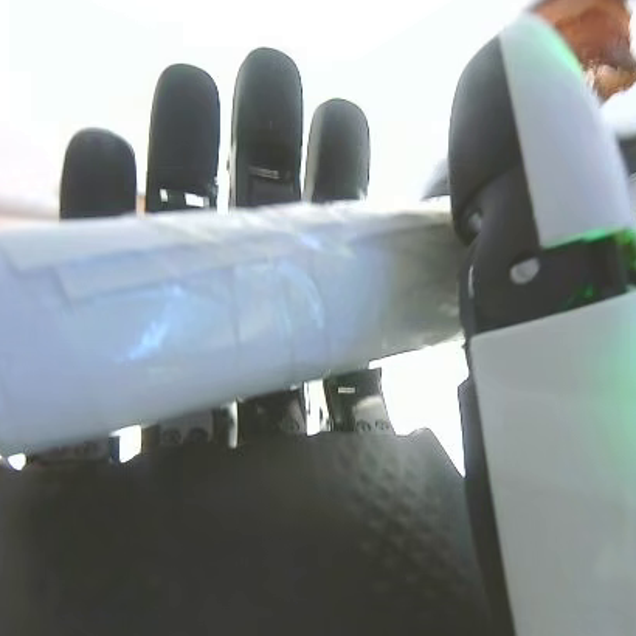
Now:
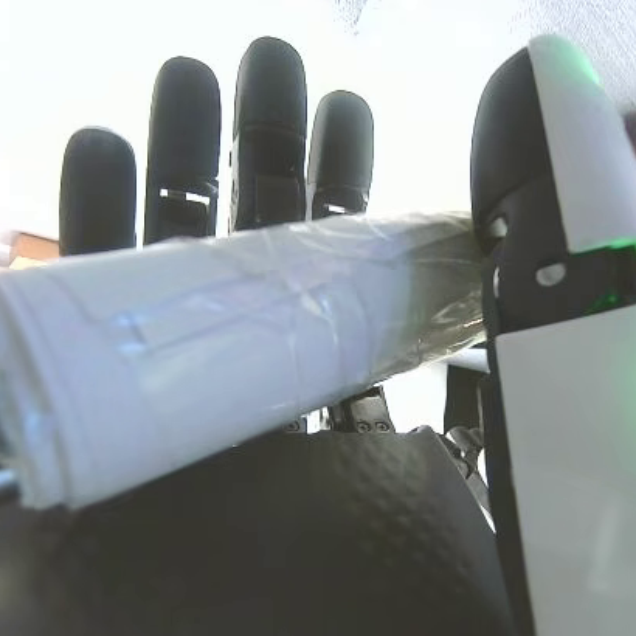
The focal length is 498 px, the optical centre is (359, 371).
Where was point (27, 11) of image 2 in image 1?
out of view
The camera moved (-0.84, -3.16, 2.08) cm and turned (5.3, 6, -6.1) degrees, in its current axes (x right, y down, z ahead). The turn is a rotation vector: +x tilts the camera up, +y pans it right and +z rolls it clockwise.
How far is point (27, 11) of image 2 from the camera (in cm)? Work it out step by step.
Match in image 1: out of view, so can't triangulate
Depth by eye: about 12.6 cm
